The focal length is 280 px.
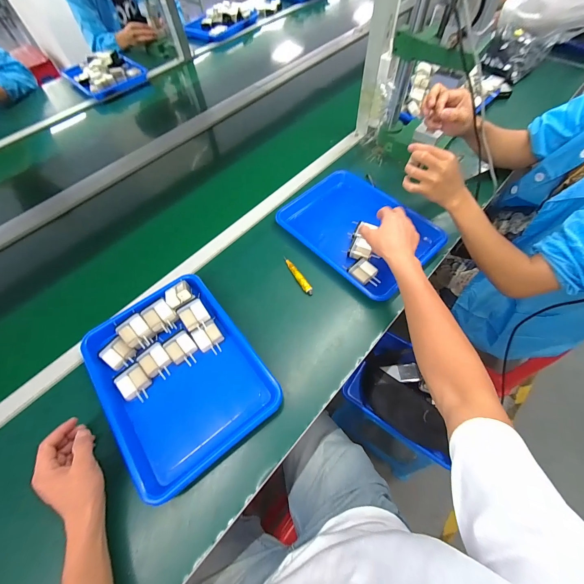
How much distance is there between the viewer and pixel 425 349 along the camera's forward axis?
0.436m

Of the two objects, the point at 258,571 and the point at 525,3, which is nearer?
the point at 258,571

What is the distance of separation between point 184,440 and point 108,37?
1.770m

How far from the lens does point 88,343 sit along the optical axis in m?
0.522

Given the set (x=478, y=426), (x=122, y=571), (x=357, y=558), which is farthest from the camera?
(x=122, y=571)

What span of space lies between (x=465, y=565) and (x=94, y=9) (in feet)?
6.960

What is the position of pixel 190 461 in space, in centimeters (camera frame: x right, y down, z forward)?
(-16.0, 26.6, 43.9)

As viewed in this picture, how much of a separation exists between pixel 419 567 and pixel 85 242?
1.709m

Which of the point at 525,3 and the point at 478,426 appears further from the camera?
the point at 525,3

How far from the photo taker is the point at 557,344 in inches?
29.54

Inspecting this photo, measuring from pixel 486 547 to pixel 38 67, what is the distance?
9.467 feet

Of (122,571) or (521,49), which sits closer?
(122,571)

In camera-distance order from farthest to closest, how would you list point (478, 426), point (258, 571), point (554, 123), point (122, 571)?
point (554, 123) > point (258, 571) > point (122, 571) > point (478, 426)

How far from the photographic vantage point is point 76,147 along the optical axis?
1433 millimetres

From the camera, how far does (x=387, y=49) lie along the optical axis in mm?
682

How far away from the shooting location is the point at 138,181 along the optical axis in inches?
59.53

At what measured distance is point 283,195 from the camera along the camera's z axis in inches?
29.18

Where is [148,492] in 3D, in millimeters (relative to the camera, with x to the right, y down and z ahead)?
(-210, 293, 409)

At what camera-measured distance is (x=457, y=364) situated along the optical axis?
40.2cm

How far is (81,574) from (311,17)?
2292mm

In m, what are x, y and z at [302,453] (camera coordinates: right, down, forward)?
(0.022, 0.349, 0.603)

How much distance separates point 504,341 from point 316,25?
191.2 cm

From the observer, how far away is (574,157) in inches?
24.04
